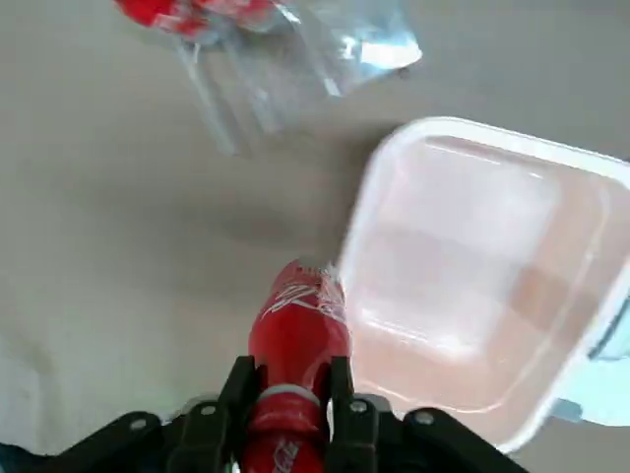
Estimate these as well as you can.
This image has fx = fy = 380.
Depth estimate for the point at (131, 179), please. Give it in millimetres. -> 522mm
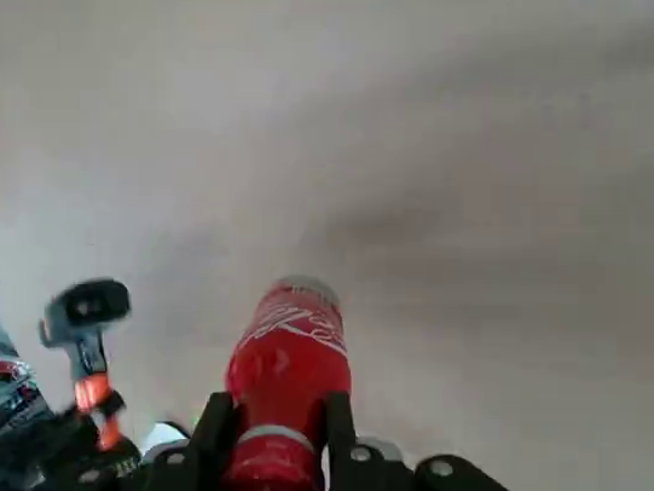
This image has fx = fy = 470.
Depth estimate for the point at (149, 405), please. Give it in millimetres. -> 1053mm
